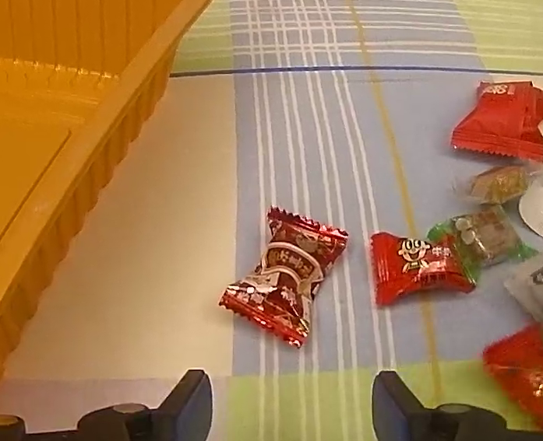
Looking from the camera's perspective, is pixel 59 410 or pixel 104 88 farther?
pixel 104 88

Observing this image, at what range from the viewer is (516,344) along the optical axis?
0.203m

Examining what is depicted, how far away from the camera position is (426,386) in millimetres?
206

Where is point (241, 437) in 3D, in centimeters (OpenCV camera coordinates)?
(-1.1, 7.7, 19.5)

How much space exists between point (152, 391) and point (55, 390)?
0.126ft

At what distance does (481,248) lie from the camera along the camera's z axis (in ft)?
0.750

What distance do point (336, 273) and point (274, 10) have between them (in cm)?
19.5

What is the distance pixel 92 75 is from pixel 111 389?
0.187 metres

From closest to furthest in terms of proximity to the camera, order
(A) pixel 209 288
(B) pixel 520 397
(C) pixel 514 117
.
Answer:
(B) pixel 520 397, (A) pixel 209 288, (C) pixel 514 117

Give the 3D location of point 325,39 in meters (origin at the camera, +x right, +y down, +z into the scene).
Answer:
(0.031, -0.109, 0.335)

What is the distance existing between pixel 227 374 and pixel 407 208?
0.111m

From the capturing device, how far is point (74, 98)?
0.996 ft

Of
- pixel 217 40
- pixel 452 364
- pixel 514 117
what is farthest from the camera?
pixel 217 40

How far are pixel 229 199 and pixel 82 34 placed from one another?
136 millimetres

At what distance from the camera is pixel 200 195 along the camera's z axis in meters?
0.263

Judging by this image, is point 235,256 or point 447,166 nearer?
point 235,256

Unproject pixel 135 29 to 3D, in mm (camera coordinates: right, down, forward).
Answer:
(-73, -102, 293)

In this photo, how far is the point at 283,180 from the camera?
268mm

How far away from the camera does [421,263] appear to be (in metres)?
0.222

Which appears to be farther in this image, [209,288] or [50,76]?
[50,76]

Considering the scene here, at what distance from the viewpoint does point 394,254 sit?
9.02 inches

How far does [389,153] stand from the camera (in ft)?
0.913

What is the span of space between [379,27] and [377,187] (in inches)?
5.19
